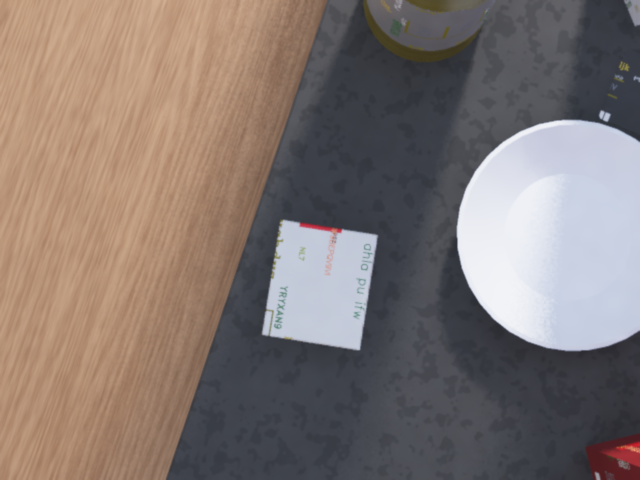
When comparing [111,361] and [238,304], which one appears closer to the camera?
[238,304]

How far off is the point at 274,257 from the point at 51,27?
0.94m

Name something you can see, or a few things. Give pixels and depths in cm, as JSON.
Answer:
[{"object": "plate", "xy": [557, 235], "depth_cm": 102.0}]

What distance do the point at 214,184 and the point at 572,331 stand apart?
91.5 cm

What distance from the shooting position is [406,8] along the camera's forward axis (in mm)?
894

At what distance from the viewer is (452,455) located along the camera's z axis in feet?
3.32

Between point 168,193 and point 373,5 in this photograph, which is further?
point 168,193

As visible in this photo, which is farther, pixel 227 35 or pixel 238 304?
pixel 227 35

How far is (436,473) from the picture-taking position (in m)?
1.01

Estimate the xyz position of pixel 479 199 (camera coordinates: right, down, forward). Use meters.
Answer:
(0.110, -0.028, 1.007)

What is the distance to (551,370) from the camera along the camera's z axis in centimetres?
101.7

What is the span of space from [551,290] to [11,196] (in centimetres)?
100.6

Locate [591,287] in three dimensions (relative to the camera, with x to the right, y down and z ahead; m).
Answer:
(0.190, 0.033, 1.017)

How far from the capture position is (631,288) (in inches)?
39.81

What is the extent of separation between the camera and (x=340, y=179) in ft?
3.37

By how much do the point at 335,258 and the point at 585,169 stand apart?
0.19 m

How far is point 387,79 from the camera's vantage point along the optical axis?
103.1 cm

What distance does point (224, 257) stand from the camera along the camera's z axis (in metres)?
1.85
